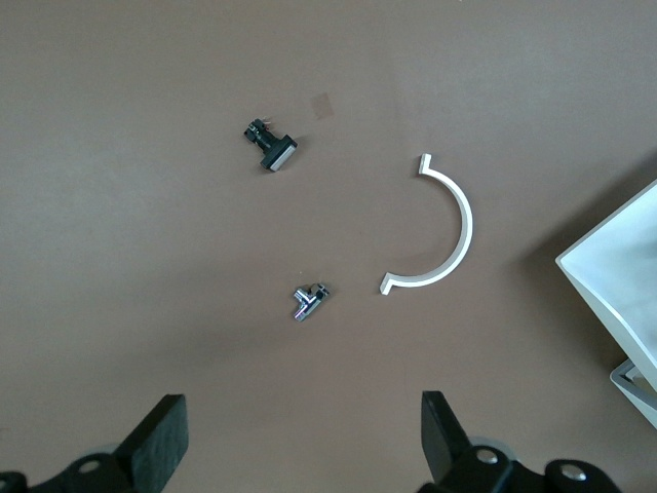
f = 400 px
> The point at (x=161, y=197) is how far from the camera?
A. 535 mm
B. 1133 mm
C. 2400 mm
A.
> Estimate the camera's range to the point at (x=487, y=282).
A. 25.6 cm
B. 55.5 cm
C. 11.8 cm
B.
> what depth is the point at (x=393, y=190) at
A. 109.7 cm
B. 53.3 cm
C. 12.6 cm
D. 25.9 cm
B.
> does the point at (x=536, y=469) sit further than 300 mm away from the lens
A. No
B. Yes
B.
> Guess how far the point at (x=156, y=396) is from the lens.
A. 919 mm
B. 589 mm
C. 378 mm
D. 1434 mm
B.
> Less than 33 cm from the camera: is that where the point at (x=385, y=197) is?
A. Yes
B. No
B.
